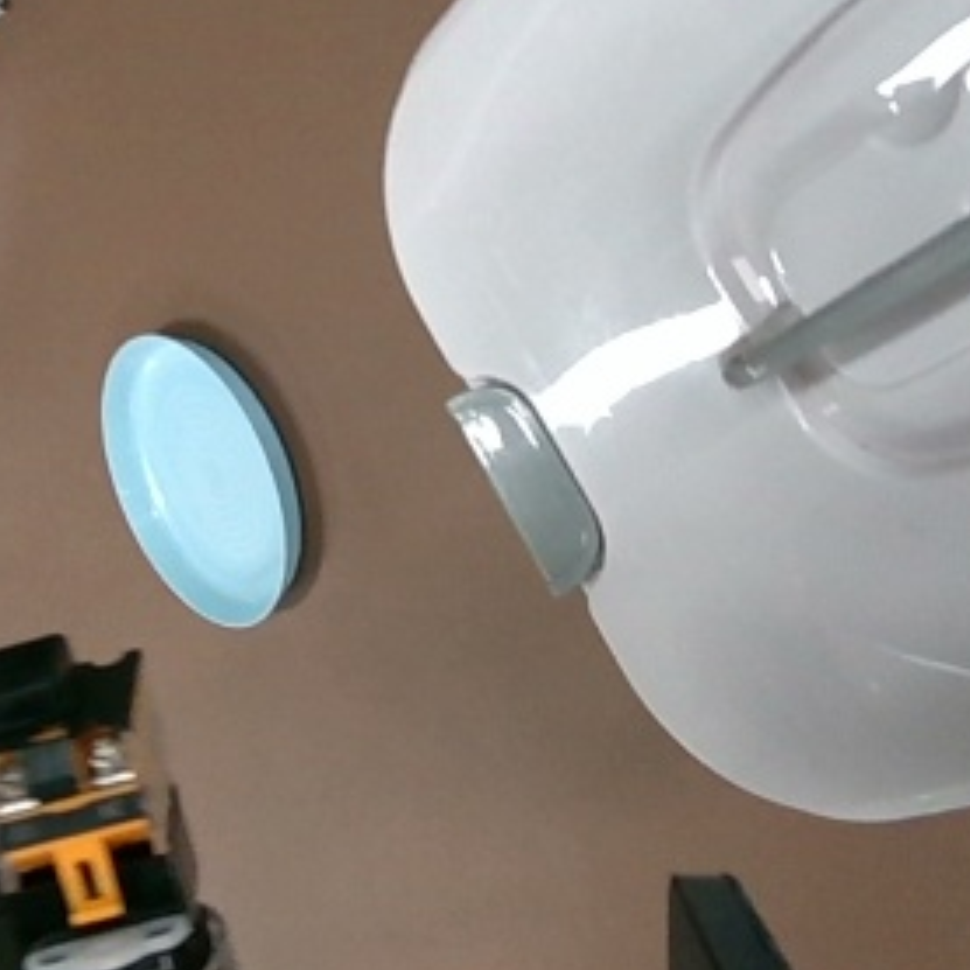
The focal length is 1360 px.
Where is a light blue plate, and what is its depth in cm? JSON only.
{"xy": [197, 463], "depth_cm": 81.7}
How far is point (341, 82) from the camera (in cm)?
63.1
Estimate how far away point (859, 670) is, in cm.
32.4
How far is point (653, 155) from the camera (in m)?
0.322
